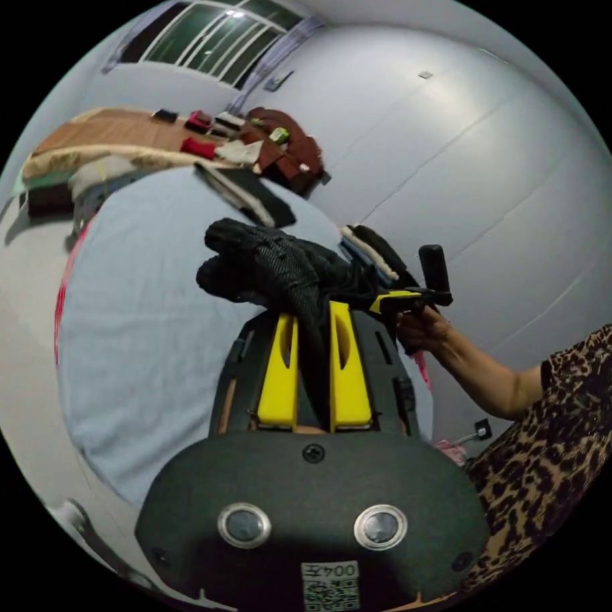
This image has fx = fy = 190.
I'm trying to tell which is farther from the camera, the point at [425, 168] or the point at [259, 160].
the point at [259, 160]
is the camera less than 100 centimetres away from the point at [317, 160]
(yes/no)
no
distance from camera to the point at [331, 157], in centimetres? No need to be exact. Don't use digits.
one hundred forty centimetres
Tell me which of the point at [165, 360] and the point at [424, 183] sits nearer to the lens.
the point at [165, 360]
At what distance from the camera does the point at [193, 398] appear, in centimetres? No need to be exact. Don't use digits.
twenty centimetres
